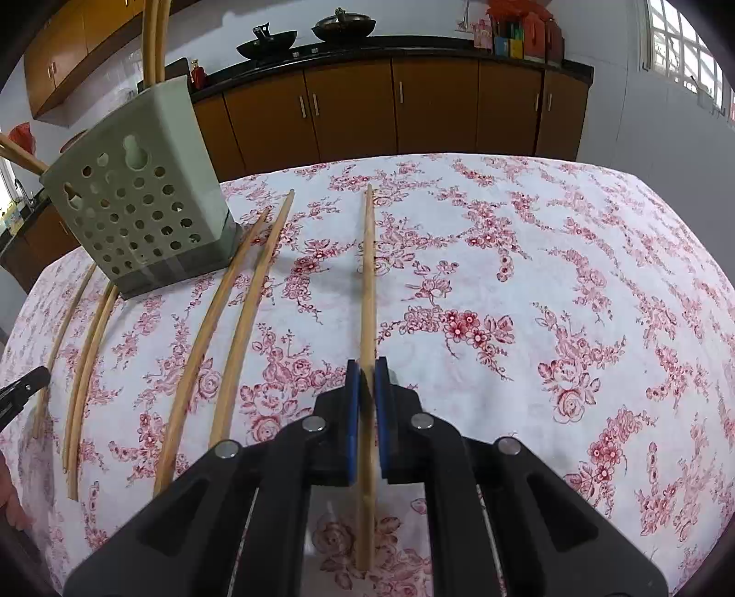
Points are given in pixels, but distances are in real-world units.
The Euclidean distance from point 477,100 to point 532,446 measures 58 inches.
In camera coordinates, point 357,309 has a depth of 6 inches.
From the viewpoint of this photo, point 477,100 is 41 inches away.
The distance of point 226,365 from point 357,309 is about 3 inches.
